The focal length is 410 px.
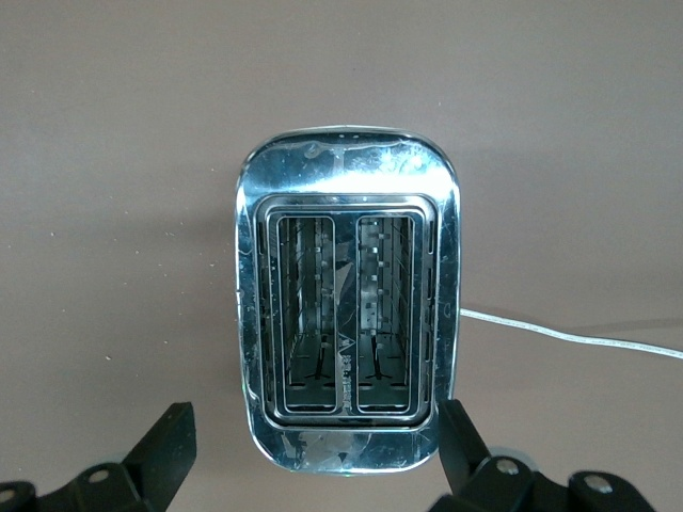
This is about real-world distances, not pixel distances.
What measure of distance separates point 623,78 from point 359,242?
0.35 metres

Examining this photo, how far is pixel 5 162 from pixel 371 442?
1.562 ft

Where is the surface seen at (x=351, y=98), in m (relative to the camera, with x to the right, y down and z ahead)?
(0.008, -0.164, 0.424)

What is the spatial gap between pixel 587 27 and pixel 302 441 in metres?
0.47

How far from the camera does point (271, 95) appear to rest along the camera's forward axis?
425 millimetres

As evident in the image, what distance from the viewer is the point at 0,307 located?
47.4 centimetres

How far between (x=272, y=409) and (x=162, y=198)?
0.27 m

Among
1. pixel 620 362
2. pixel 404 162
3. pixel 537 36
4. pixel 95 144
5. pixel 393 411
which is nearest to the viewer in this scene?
pixel 404 162

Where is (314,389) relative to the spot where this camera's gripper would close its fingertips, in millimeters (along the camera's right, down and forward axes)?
(-12, 40, 147)

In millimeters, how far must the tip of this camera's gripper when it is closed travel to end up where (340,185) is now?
146

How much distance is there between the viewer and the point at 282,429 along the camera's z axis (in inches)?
11.77

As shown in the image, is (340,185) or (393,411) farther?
(393,411)

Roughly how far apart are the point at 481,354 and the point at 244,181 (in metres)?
0.34

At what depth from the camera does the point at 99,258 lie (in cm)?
46.1

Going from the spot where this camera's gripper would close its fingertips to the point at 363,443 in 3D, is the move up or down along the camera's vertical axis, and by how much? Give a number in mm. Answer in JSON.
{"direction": "down", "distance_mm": 75}

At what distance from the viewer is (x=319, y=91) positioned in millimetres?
423

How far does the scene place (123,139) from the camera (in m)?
0.44

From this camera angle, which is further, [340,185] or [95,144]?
[95,144]

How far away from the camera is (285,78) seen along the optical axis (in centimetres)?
42.2

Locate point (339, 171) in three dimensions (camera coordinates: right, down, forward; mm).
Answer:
(-3, -55, 262)

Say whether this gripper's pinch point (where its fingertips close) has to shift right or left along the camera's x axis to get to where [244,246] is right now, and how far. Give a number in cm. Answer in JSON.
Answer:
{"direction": "left", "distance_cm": 5.5}

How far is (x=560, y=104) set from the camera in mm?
421

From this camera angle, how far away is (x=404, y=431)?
29.7 centimetres

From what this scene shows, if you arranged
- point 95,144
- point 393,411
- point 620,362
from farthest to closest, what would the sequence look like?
point 620,362, point 95,144, point 393,411

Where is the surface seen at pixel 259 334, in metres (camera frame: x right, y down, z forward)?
(-0.058, 0.053, 0.286)

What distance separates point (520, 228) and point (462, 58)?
0.614ft

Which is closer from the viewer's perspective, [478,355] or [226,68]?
[226,68]
